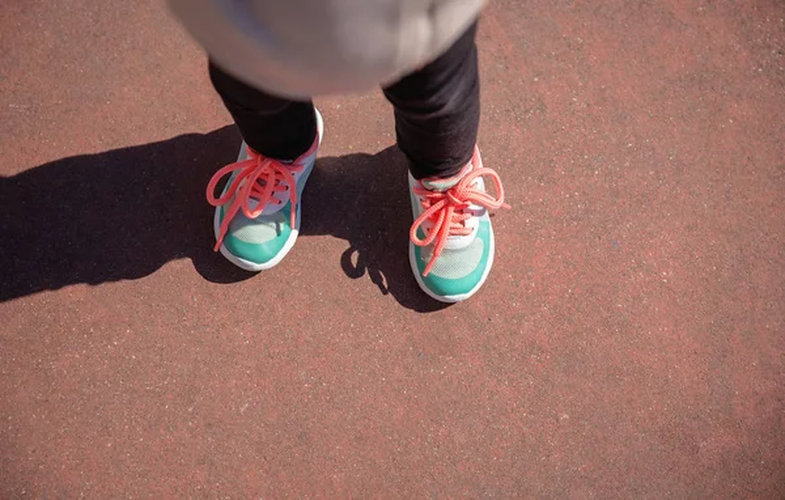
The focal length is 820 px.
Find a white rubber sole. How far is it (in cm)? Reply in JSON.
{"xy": [292, 234], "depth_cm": 70.4}
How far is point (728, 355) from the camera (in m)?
0.69
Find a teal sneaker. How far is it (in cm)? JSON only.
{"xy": [261, 206], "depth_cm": 68.1}
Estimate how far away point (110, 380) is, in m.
0.69
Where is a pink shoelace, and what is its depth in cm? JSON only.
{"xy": [453, 210], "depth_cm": 66.1}
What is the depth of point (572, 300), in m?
0.71
